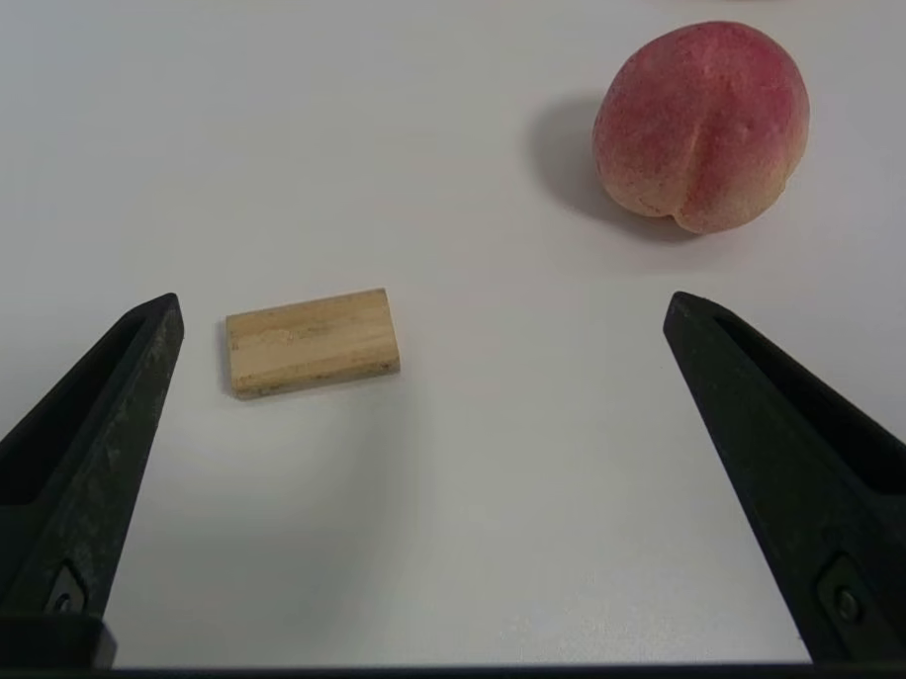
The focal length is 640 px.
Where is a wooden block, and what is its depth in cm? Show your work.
Pixel: (312, 341)
Edge pixels: (225, 360), (395, 329)
Apparent size = sqrt((395 - 225)^2 + (360 - 329)^2) = 173 px
Actual size: about 6.3 cm
Distance from the camera = focal length * actual size / apparent size = 640 * 6.3 / 173 = 23.3 cm
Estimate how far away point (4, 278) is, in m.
0.270
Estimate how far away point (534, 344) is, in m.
0.246
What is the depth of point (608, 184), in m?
0.248
